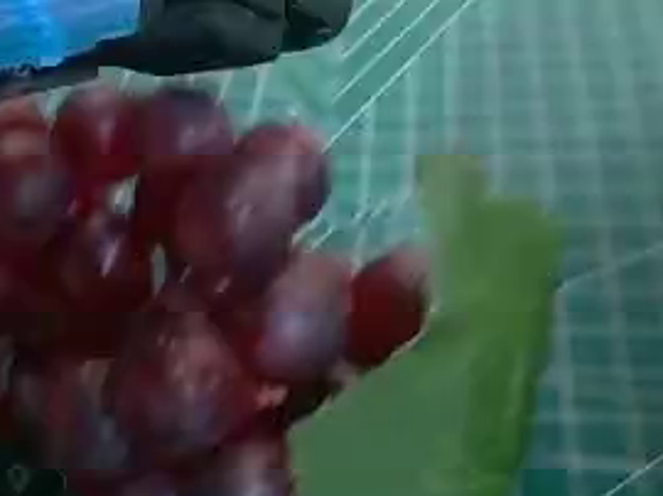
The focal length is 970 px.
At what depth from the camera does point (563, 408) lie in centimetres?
18.0

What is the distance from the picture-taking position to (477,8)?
11.09 inches

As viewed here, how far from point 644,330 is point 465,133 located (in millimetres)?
69

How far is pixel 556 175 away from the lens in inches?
8.91

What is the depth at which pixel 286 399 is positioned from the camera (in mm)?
129

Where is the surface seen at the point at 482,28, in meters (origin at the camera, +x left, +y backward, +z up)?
(-0.040, -0.274, 0.060)

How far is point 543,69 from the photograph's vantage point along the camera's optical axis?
256 millimetres

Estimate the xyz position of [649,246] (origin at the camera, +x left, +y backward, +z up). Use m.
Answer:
(-0.063, -0.208, 0.000)

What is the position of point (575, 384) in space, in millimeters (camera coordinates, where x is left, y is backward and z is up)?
(-43, -184, -24)

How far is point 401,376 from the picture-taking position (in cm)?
12.2

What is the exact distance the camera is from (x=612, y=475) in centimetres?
17.0

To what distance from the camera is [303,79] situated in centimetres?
26.4

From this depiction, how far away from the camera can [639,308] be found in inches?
7.74
